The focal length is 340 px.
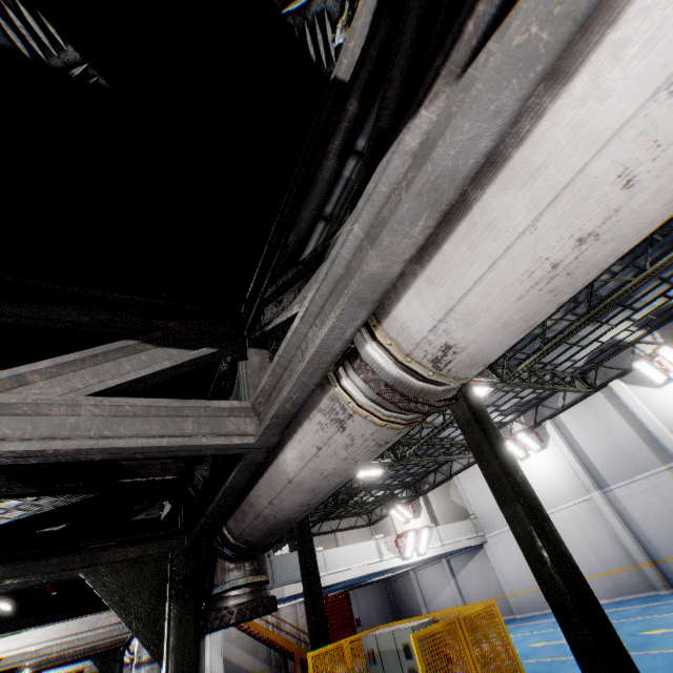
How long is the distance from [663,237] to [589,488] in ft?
41.4

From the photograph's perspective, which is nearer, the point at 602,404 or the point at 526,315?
the point at 526,315

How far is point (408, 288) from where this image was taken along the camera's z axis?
940mm

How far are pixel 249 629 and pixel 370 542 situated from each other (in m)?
12.1

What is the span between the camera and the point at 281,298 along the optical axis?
1.49m

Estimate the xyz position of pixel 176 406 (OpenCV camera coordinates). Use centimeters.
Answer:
(-65, 29, 137)

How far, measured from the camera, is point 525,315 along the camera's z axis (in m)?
0.86

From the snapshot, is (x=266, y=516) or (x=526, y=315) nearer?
(x=526, y=315)

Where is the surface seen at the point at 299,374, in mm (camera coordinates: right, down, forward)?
(-124, 127, 1114)

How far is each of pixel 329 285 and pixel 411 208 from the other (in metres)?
0.39

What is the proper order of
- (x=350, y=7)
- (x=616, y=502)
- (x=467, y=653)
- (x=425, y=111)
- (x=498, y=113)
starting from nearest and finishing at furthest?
(x=498, y=113), (x=425, y=111), (x=350, y=7), (x=467, y=653), (x=616, y=502)

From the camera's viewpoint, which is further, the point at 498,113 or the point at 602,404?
the point at 602,404

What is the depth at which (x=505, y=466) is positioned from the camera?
5133 mm

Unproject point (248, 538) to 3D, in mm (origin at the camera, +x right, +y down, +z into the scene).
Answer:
(-562, 1296, 2154)

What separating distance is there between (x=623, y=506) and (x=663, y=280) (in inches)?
420

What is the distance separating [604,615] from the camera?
4125 mm

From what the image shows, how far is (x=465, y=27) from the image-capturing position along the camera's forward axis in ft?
2.13

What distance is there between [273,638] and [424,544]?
1152cm

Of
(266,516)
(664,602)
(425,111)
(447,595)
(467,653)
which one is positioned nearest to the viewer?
(425,111)

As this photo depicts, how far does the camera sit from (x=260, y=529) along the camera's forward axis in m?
2.02

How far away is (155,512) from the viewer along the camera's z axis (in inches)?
159

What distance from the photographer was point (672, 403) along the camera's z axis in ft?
48.4

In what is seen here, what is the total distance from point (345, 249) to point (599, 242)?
60 cm
